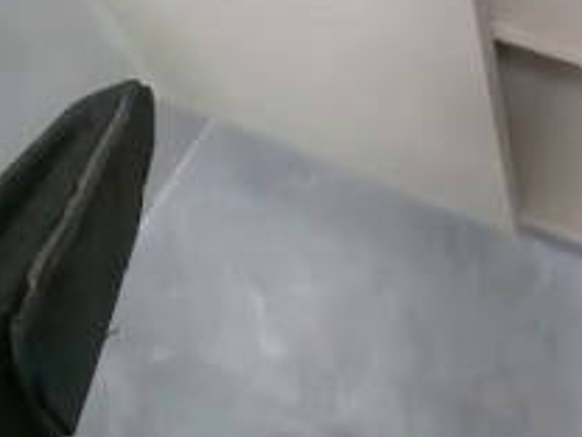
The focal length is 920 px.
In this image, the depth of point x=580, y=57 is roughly 0.586 meters.
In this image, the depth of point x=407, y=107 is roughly 0.747 meters.
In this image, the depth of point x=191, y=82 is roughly 0.978 meters.
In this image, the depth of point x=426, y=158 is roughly 0.815 meters.
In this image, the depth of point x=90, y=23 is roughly 0.913 meters.
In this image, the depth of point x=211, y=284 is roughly 1.055 meters.
